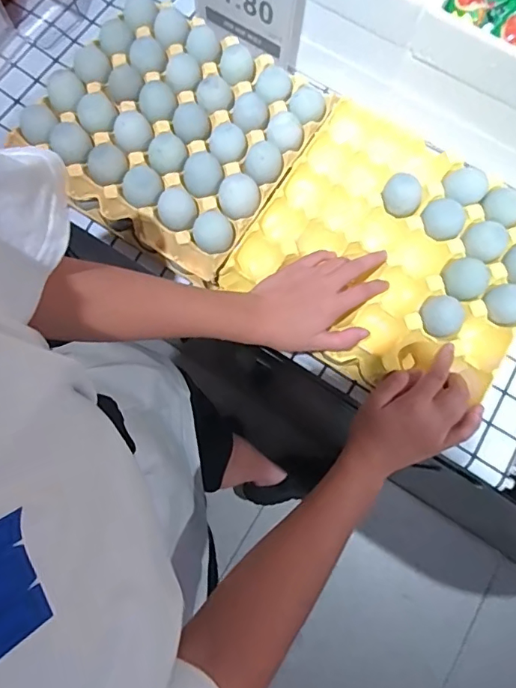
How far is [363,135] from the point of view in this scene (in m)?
0.573

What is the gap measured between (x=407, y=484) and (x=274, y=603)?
105.6 centimetres

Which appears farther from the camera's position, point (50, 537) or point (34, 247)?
point (34, 247)

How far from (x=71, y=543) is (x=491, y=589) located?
4.524 feet

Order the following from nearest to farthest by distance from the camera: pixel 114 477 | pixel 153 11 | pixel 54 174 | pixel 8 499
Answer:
pixel 8 499
pixel 54 174
pixel 114 477
pixel 153 11

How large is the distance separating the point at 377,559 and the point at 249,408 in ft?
1.784

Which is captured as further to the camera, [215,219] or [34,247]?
[215,219]

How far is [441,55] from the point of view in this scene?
0.523m

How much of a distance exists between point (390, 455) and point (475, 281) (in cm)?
19.8

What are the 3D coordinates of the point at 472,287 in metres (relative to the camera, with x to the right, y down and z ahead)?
(0.222, -0.060, 0.506)

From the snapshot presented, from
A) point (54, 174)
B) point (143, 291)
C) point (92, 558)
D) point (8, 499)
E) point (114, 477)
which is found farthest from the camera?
point (143, 291)

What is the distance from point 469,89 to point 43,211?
1.625 feet

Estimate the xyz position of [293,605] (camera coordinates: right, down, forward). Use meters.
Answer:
(0.027, 0.200, 0.398)

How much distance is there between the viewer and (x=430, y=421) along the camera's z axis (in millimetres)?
477

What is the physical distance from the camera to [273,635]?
1.256 feet

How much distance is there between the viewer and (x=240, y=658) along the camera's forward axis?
371 millimetres

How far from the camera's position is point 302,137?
1.789 ft

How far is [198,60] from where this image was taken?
562 millimetres

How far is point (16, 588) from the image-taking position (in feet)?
0.731

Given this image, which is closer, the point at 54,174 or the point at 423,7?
the point at 54,174

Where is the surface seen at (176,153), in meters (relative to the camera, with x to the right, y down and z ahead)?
(-0.090, -0.211, 0.520)

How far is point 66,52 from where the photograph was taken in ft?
2.130

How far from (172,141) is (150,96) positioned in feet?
0.230
